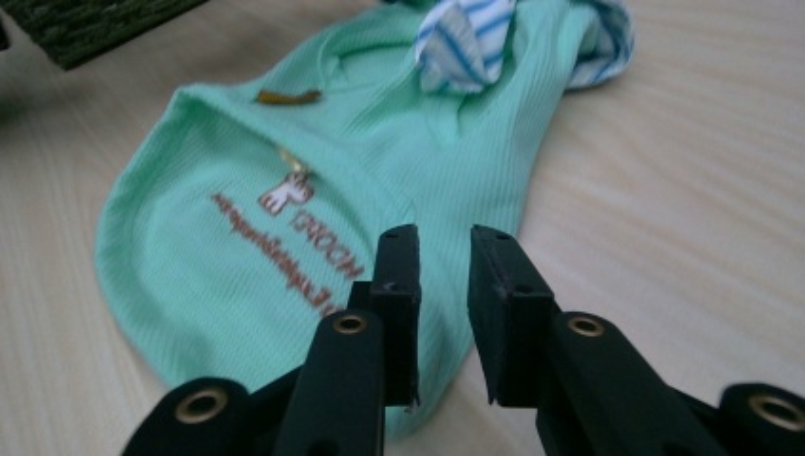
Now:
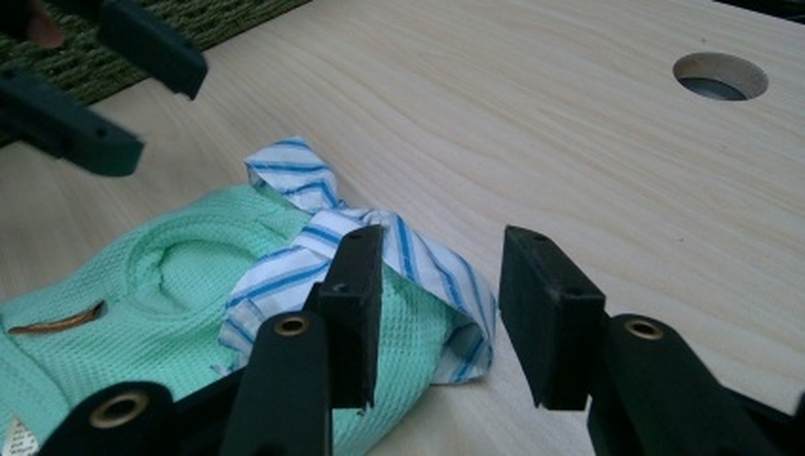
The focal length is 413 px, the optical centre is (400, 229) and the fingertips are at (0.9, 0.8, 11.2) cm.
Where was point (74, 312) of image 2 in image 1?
[299, 92]
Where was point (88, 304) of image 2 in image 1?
[305, 88]
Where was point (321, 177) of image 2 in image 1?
out of view
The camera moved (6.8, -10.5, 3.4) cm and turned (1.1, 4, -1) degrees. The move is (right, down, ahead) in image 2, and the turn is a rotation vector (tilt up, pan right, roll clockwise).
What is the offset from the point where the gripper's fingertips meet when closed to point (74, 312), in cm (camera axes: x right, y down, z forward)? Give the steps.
In image 1: (299, 92)
Lens distortion: small
With the camera's turn undone = (299, 92) rotated by (-1.1, -4, 1) degrees = (271, 96)
Disparity in y = 96 - 312 = -216 px
Pixels from centre = 96 - 229 = -133 px
Depth = (focal length * move down - pixels from centre * move ahead) / disparity = (413 * (-10.5) - (-133) * 3.4) / (-216) = (-4336.5 - (-452.2)) / (-216) = -3884.3 / (-216) = 18.0 cm
Right of the camera ≈ -14.4 cm
Down from the camera ≈ 3.7 cm
From the fingertips = (right, down, depth) - fingertips = (-14.4, 3.7, 18.0) - (0.9, 0.8, 11.2) = (-15.3, 2.9, 6.8) cm
Between the fingers? no
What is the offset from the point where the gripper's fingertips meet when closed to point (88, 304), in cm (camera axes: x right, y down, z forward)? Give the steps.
In image 1: (305, 88)
Lens distortion: small
With the camera's turn undone = (305, 88) rotated by (-1.1, -4, 1) degrees = (277, 92)
Disparity in y = 92 - 304 = -212 px
Pixels from centre = 92 - 229 = -137 px
Depth = (focal length * move down - pixels from centre * move ahead) / disparity = (413 * (-10.5) - (-137) * 3.4) / (-212) = (-4336.5 - (-465.8)) / (-212) = -3870.7 / (-212) = 18.3 cm
Right of the camera ≈ -14.0 cm
Down from the camera ≈ 3.4 cm
From the fingertips = (right, down, depth) - fingertips = (-14.0, 3.4, 18.3) - (0.9, 0.8, 11.2) = (-14.9, 2.6, 7.1) cm
Between the fingers? no
